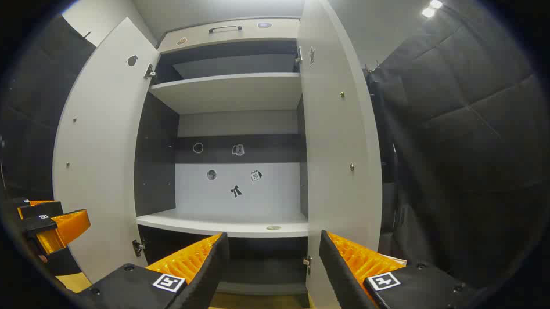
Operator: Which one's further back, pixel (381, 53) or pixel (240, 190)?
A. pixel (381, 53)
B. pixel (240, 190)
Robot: A. pixel (381, 53)
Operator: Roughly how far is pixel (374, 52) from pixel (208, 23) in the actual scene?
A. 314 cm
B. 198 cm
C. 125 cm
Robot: C. 125 cm
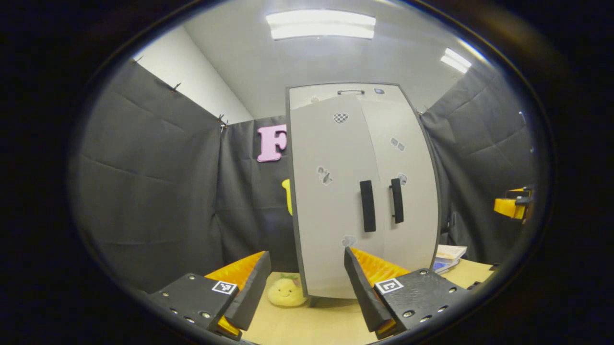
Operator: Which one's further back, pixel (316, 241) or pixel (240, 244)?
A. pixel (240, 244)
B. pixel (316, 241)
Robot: A. pixel (240, 244)
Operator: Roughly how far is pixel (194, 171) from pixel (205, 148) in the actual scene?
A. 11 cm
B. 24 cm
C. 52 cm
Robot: B. 24 cm
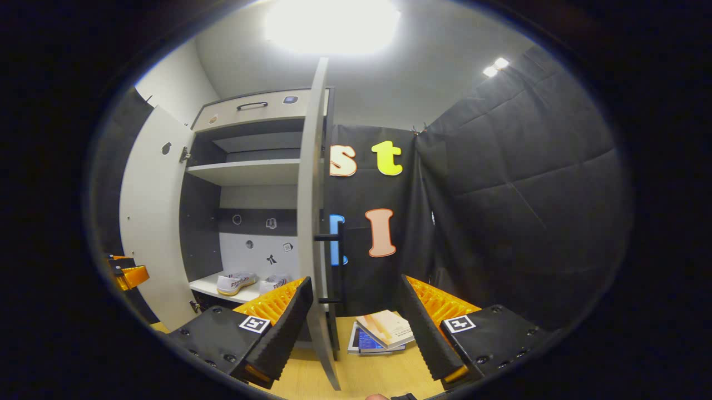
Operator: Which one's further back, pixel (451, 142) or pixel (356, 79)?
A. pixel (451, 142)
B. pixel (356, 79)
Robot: B. pixel (356, 79)
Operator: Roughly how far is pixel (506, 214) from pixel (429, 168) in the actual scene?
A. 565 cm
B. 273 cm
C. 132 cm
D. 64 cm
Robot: D. 64 cm
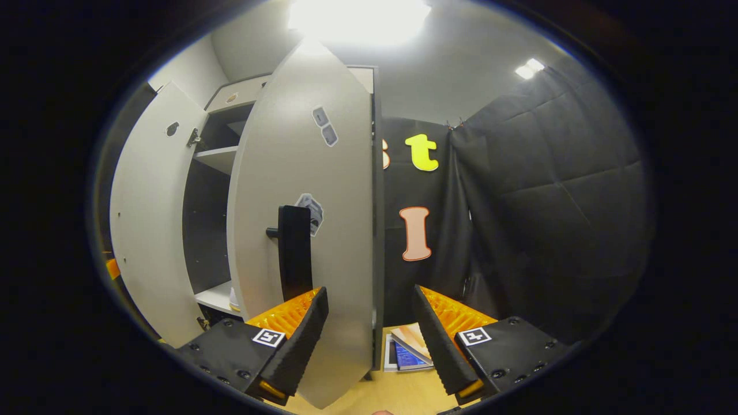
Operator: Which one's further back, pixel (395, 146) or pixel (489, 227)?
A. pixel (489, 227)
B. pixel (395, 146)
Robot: B. pixel (395, 146)
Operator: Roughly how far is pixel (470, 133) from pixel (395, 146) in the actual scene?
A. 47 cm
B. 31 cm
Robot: A. 47 cm
